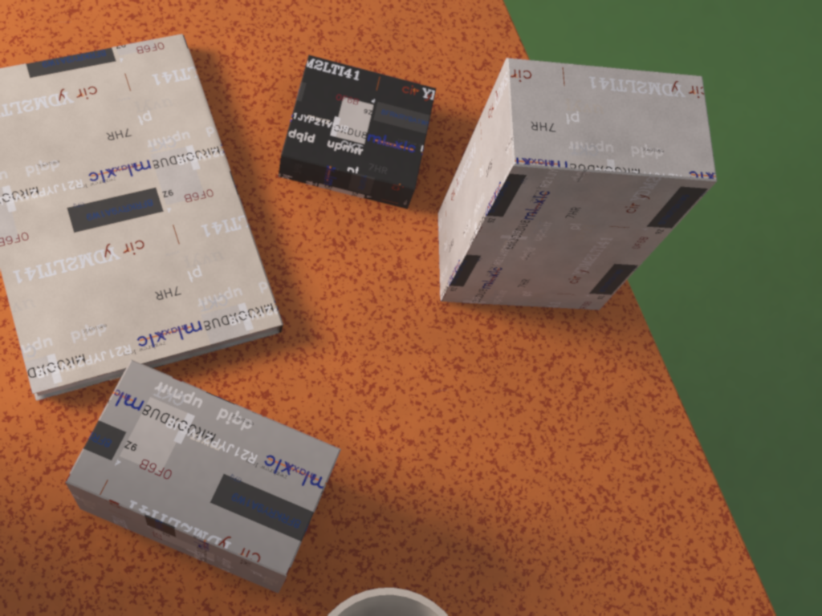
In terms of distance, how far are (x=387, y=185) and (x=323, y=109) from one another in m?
0.063

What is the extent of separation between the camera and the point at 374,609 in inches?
19.65

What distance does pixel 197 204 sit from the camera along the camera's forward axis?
24.97 inches

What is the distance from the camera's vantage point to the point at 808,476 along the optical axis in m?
1.536

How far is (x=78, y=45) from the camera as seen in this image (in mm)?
676

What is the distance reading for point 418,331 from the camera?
644mm

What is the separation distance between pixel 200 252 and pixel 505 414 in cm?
20.6

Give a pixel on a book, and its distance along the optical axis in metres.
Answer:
(121, 218), 0.622 metres

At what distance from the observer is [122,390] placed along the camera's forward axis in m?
0.530

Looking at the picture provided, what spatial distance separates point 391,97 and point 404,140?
32 millimetres

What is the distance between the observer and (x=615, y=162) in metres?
0.508

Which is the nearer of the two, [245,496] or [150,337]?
[245,496]

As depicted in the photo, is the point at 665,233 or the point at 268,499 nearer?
the point at 268,499

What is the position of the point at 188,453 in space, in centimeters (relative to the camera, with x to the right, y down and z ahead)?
(-11.1, 7.2, 52.4)

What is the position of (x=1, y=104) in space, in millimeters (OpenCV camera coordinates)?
(-248, -123, 636)

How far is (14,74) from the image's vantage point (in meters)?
0.645

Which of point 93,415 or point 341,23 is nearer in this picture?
point 93,415

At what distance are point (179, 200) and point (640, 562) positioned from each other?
34.7cm
